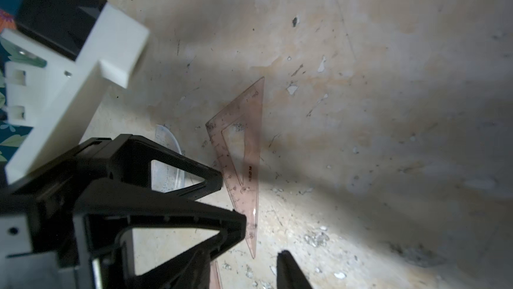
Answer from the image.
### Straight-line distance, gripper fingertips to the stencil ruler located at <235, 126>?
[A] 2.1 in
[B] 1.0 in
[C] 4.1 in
C

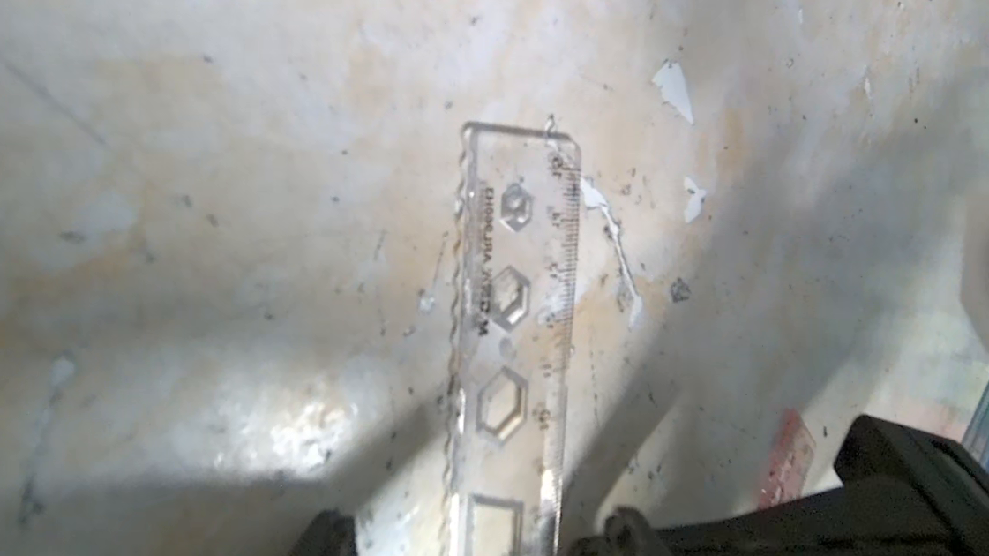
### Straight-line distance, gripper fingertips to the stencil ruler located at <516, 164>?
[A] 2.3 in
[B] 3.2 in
A

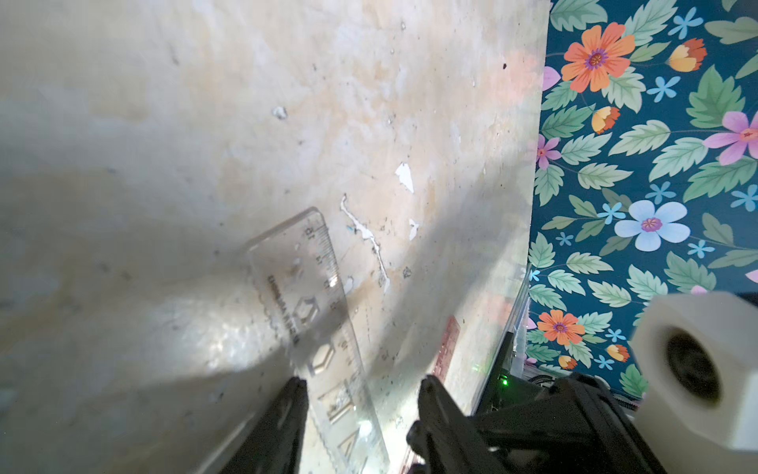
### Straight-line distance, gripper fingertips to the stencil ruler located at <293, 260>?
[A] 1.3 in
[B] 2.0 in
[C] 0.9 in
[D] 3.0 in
B

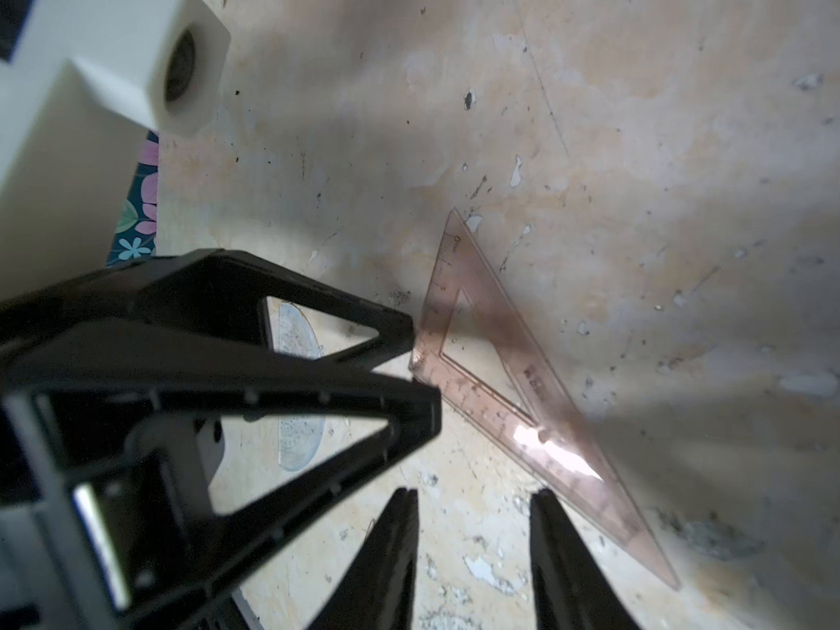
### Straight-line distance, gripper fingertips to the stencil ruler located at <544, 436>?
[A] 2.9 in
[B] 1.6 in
B

